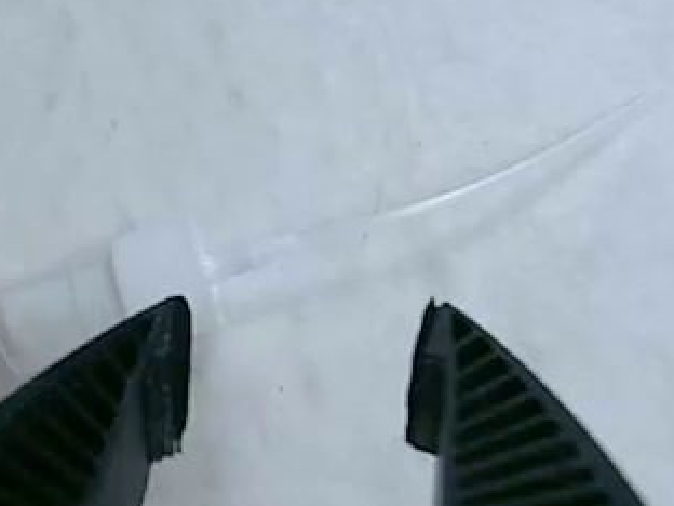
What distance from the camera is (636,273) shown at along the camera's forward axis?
21.0cm

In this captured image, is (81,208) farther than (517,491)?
Yes

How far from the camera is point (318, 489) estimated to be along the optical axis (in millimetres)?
187

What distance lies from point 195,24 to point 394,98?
52 millimetres

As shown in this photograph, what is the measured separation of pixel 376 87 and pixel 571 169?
48 mm

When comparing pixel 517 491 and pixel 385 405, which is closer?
pixel 517 491

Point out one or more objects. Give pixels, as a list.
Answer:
- thin clear dip tube [491,187]

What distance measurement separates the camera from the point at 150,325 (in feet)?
0.441

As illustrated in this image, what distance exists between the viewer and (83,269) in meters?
0.204

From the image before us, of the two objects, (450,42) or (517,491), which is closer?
(517,491)

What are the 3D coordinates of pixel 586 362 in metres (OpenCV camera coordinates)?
(0.050, 0.022, 0.201)

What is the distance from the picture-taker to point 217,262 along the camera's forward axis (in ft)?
0.680

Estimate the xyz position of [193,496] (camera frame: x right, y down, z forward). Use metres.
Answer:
(-0.027, 0.046, 0.186)

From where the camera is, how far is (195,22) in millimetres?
235

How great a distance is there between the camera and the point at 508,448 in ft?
0.353

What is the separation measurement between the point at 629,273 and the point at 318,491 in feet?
0.262

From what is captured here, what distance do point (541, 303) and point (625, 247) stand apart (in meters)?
0.023

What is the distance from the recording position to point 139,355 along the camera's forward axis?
0.126 meters
